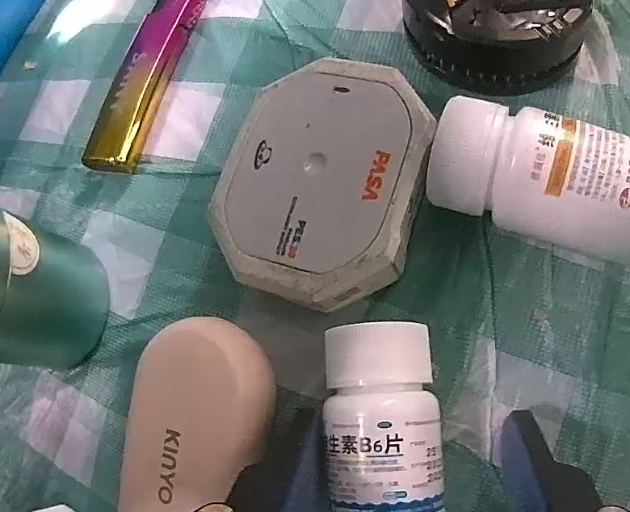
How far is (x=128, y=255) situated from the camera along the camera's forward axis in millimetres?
157

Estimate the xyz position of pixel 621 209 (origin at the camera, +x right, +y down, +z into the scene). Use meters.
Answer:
(0.066, -0.011, 0.093)

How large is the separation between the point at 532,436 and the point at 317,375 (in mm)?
58

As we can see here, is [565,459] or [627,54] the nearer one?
[565,459]

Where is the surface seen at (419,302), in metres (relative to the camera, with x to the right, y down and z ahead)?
(0.027, 0.012, 0.128)

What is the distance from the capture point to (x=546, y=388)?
0.374 feet

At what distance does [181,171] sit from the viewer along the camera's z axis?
0.524 ft

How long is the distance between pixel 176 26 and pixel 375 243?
120mm

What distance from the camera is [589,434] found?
108 millimetres

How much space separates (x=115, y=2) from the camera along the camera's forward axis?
198 mm

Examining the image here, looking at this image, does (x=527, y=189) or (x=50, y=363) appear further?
(x=50, y=363)

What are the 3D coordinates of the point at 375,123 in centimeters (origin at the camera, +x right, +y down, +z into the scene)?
(1.5, -3.4, 12.3)

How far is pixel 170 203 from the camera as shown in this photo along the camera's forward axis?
0.16 m

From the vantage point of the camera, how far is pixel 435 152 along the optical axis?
111 mm

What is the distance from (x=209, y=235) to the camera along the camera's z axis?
0.15m

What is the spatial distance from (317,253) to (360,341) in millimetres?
24

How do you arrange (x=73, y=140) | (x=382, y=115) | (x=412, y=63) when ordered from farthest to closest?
1. (x=73, y=140)
2. (x=412, y=63)
3. (x=382, y=115)

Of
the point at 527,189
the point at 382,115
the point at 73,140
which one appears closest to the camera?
the point at 527,189

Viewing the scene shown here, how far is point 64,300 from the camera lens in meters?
0.13

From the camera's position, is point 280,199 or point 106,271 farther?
point 106,271

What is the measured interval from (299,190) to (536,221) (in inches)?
2.26

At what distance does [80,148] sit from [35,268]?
7.1 cm
